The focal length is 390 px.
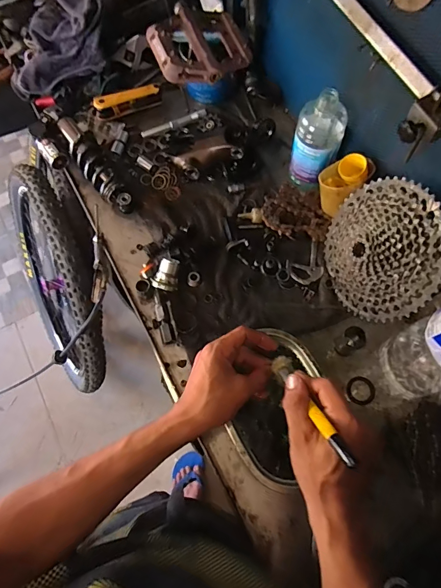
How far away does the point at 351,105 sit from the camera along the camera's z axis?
1.937 ft

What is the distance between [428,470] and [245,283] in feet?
1.207

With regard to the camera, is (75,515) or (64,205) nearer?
(75,515)

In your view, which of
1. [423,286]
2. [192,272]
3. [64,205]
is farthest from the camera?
[64,205]

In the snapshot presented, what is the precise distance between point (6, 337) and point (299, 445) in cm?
141.3

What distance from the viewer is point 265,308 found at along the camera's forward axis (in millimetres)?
616

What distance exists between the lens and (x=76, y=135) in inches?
27.15

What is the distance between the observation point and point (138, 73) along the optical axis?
79.5 centimetres

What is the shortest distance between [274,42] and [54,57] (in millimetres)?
400

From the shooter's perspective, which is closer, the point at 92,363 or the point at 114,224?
the point at 114,224

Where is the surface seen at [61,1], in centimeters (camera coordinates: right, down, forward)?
(-28.7, -52.7, 71.2)

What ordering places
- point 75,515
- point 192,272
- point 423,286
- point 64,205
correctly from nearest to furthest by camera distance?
point 75,515, point 423,286, point 192,272, point 64,205

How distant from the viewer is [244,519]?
515 millimetres

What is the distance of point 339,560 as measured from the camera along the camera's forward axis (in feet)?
1.120

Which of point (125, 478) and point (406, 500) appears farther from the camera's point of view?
point (406, 500)

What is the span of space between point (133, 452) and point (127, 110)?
624 mm

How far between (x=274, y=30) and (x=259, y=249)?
37.5 cm

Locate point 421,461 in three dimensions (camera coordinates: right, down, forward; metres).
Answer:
(0.275, 0.229, 0.534)

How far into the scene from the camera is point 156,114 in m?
0.761

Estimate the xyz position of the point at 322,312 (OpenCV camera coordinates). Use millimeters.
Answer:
(161, 29, 617)

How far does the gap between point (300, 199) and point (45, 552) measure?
0.593 metres

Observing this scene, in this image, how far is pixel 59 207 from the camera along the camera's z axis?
942 mm

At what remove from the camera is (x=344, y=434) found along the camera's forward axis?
14.36 inches
